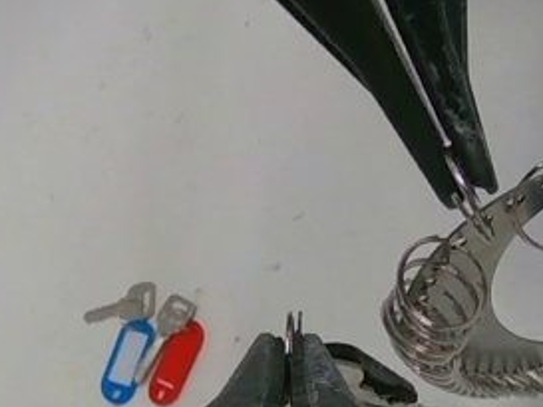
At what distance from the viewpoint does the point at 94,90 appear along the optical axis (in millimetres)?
564

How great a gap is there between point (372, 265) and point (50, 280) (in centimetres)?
22.4

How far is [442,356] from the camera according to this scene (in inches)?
7.74

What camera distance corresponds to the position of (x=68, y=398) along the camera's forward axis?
0.446 meters

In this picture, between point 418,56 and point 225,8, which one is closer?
point 418,56

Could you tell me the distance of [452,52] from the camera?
15.4cm

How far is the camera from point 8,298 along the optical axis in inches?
20.14

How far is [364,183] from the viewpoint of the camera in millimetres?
406

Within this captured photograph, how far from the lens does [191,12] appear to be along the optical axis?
21.43 inches

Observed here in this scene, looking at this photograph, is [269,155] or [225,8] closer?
[269,155]

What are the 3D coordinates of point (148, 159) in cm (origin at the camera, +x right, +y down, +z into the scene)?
(-7.8, -2.7, 50.2)

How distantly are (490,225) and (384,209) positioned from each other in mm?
223

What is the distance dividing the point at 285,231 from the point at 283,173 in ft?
0.120

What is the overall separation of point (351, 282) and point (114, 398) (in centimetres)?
14.8

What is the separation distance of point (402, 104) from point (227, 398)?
76 mm

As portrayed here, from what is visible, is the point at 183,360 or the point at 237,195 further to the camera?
the point at 237,195

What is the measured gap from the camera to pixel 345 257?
39.2 cm

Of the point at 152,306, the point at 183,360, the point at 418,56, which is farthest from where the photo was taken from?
the point at 152,306

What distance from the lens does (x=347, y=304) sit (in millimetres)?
379

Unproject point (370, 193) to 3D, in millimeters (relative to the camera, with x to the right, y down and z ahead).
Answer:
(51, -5, 401)

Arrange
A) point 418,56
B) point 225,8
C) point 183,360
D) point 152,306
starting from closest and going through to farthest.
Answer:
point 418,56 → point 183,360 → point 152,306 → point 225,8

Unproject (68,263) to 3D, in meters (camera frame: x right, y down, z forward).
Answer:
(-0.128, 0.038, 0.497)

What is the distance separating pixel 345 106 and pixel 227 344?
146mm
